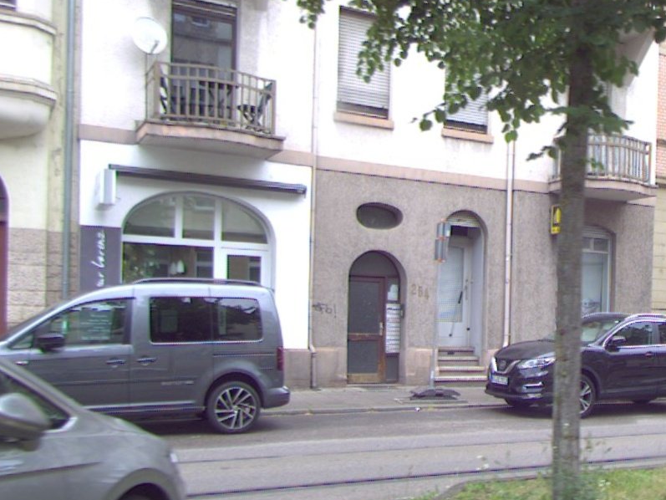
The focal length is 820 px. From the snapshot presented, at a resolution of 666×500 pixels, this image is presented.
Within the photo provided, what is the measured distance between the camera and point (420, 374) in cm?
1602

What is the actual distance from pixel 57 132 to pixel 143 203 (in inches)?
67.2

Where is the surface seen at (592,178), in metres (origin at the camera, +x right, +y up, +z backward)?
(5.22, 1.43, -16.20)

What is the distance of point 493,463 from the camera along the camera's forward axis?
26.0 ft

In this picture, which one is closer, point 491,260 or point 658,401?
point 658,401

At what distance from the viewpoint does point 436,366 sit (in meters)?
16.2

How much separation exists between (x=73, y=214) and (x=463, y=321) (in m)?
7.76

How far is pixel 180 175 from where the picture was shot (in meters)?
14.5

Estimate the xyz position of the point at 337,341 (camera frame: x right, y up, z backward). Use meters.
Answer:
(0.10, -1.65, -15.53)

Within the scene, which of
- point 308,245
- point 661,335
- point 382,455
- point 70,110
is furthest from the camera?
point 308,245

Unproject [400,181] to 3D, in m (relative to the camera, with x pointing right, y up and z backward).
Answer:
(1.33, 1.27, -16.11)

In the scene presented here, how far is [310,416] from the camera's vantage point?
436 inches

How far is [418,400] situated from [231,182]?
15.9 feet

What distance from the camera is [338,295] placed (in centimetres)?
1558

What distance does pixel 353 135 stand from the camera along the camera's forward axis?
52.2 feet

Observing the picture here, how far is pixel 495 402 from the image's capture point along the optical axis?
42.0 feet

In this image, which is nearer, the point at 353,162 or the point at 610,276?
the point at 353,162

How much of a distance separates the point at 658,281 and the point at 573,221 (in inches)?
602

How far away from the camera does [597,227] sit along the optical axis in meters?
17.7

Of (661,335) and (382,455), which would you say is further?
(661,335)

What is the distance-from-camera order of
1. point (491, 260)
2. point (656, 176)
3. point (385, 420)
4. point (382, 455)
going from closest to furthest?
point (382, 455), point (385, 420), point (491, 260), point (656, 176)

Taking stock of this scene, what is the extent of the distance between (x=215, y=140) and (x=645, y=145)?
31.2 ft

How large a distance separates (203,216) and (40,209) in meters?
2.62
